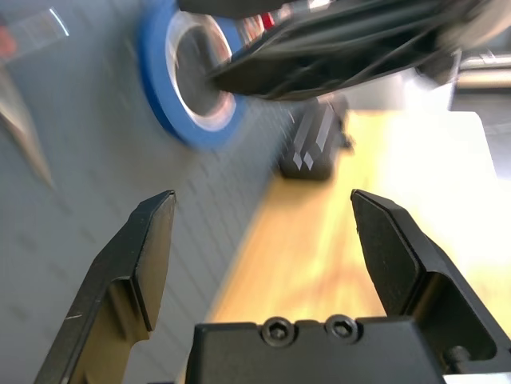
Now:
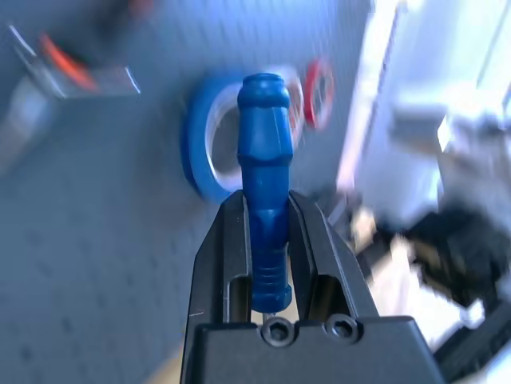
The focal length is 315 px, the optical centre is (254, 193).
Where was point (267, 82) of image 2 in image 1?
out of view
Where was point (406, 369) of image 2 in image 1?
on the gripper
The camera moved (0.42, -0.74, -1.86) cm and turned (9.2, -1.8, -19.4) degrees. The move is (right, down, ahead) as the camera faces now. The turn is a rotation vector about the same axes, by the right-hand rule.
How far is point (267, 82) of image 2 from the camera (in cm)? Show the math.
In image 1: out of view, so can't triangulate
Estimated depth ~ 11.4 cm
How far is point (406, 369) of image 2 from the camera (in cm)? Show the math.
In image 1: it moves with the camera, so can't triangulate
Estimated depth ~ 5.6 cm
